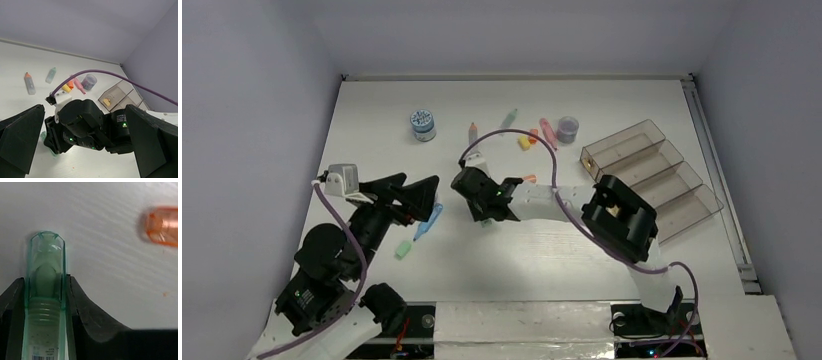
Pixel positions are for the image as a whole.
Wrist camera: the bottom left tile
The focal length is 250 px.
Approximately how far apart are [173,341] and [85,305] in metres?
0.067

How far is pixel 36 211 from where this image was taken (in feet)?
0.446

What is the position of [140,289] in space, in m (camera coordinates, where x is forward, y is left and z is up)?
(0.157, -0.030, -0.011)

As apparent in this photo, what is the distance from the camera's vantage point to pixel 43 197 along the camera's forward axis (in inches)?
5.28

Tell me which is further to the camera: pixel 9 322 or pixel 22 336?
pixel 22 336

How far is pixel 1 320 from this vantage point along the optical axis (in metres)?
0.083

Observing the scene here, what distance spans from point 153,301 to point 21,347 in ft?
0.279

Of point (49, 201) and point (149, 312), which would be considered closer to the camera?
point (49, 201)

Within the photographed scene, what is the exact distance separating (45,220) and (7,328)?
0.238ft

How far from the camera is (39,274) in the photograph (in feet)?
0.452

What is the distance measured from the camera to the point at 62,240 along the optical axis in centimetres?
14.2

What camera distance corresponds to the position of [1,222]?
0.135 m

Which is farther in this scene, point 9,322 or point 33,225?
point 33,225

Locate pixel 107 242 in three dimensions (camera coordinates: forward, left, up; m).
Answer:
(0.146, -0.010, 0.016)

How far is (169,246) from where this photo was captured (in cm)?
15.1

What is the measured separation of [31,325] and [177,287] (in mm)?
90

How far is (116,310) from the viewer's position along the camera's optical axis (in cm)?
16.0
